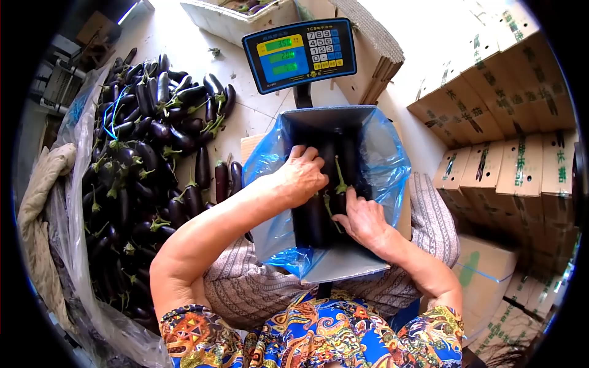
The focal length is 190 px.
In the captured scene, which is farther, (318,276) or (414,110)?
(414,110)

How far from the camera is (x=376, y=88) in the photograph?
447 millimetres

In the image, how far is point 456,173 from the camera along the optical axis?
56.6 cm

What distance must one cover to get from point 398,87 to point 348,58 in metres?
0.501

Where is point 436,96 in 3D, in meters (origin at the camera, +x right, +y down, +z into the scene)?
(0.502, -0.329, 0.496)

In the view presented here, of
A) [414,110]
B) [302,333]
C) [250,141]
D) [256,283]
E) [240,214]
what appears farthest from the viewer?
[414,110]

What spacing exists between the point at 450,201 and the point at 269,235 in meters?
0.764

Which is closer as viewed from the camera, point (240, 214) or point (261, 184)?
point (240, 214)

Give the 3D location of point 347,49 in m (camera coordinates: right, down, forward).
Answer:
(0.109, -0.315, 0.342)

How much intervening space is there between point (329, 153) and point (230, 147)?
0.434 meters

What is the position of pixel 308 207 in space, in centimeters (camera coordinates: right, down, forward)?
(1.9, 4.7, 41.0)

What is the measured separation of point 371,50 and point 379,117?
157mm

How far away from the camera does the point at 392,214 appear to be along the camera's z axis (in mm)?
367

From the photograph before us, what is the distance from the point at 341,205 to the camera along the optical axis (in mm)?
418

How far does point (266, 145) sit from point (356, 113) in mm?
220

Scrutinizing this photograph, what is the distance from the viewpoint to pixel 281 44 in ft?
1.034

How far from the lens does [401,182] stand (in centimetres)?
37.9

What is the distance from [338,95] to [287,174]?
0.573 metres

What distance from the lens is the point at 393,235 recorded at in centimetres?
31.1

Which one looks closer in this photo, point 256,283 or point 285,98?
point 256,283

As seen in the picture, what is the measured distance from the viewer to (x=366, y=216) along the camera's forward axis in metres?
0.336

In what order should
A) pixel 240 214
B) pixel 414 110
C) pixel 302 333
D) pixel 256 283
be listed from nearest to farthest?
pixel 240 214
pixel 302 333
pixel 256 283
pixel 414 110

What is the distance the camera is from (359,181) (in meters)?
0.407
